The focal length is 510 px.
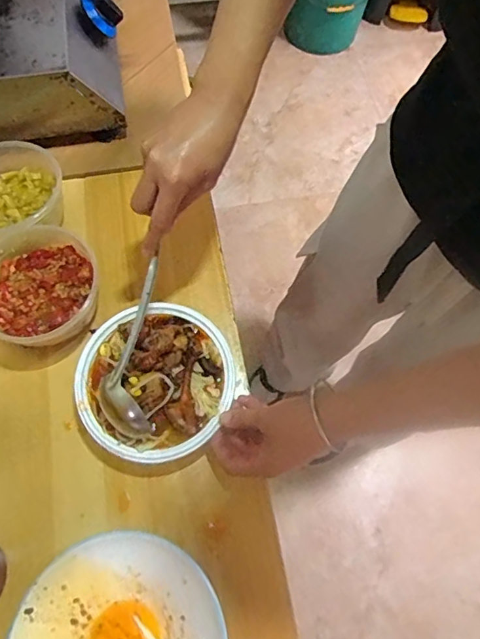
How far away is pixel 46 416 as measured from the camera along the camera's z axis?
1.804 feet

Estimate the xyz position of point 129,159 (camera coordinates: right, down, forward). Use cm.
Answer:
(-15.0, -22.0, 67.4)

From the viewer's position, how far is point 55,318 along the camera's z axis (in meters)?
0.547

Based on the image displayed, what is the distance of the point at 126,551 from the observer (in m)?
0.462

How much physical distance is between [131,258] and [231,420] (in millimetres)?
238

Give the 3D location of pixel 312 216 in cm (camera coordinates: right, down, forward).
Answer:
(21.7, -31.2, 149.5)

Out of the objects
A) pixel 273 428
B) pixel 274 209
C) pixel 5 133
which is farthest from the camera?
pixel 274 209

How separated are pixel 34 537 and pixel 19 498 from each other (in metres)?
0.041

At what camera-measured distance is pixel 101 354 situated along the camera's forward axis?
524 mm

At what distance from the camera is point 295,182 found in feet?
5.052

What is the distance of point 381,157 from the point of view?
57.1cm

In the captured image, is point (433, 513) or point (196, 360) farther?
point (433, 513)

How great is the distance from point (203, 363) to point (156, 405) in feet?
0.203

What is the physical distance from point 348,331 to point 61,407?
0.577 meters

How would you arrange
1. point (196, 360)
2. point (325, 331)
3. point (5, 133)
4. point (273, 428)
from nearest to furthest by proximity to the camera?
point (273, 428) < point (196, 360) < point (5, 133) < point (325, 331)

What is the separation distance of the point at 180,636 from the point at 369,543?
84.8 centimetres

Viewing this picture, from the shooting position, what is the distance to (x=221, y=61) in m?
0.404

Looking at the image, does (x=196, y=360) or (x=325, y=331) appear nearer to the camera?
(x=196, y=360)

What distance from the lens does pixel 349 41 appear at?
5.481 feet

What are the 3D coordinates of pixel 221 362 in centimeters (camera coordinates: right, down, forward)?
(-1.9, 4.1, 52.6)

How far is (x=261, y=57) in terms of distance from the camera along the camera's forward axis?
0.410 metres

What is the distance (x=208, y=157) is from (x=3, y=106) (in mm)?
331

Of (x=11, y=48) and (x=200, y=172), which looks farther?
(x=11, y=48)
